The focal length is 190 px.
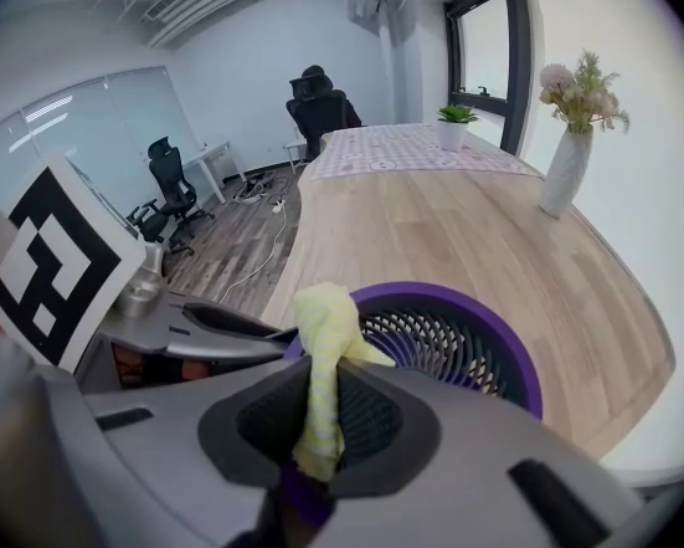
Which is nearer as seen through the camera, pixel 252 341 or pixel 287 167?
pixel 252 341

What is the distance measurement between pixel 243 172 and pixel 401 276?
3.687m

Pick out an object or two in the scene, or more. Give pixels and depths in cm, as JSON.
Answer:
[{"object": "cloth", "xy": [324, 344], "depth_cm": 10.3}, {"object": "fan", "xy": [457, 339], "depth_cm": 12.1}]

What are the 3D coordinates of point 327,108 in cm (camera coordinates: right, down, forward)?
(-9.7, -133.7, 121.0)

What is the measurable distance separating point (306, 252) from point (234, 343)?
0.223 metres

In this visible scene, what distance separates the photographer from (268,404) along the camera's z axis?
0.212 ft

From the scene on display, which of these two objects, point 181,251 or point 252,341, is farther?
point 181,251

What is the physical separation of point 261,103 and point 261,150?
76.7cm

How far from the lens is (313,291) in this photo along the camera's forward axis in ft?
0.396

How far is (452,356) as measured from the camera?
12.1 centimetres

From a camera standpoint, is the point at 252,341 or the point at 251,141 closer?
the point at 252,341

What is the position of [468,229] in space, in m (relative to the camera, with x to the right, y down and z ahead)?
(0.213, -0.073, 0.281)

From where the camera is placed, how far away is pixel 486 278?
0.715ft

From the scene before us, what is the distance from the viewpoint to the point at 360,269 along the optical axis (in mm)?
259

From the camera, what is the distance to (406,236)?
0.945ft

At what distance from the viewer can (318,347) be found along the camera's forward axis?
0.103 m

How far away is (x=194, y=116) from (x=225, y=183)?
4.464 ft

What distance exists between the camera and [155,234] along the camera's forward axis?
4.356 feet
